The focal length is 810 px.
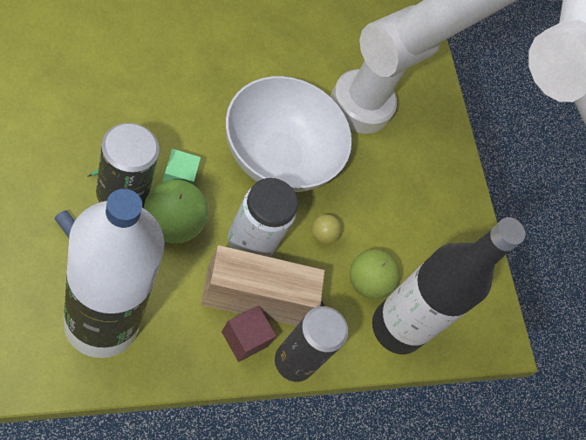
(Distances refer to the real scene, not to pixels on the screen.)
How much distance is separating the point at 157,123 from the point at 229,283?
0.28 meters

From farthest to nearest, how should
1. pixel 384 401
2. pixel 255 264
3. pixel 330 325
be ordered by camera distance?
pixel 384 401, pixel 255 264, pixel 330 325

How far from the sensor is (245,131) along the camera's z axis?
1125 mm

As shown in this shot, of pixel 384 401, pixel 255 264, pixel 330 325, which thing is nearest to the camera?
pixel 330 325

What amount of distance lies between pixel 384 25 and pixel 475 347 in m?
0.44

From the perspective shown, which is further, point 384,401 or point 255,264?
point 384,401

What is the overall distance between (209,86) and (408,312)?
0.44 meters

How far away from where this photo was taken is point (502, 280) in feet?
3.76

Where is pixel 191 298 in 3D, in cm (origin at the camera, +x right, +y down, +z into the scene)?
(-12.7, 9.7, 101.0)

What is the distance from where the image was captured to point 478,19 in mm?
936

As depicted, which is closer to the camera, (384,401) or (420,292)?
(420,292)

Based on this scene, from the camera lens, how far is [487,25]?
8.400 feet

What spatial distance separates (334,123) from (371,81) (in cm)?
7.8

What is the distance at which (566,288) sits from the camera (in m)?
2.19

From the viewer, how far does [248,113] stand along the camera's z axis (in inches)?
44.37

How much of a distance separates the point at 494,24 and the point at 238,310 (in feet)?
6.12

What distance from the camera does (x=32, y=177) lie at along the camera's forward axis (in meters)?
1.02

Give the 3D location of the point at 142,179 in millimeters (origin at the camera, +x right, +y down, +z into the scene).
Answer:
(-178, -48, 958)

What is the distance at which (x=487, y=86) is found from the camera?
244.4 centimetres

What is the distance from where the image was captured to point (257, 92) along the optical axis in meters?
1.12

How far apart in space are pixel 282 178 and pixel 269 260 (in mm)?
173

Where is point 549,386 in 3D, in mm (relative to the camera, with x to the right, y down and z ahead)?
(653, 423, 2048)
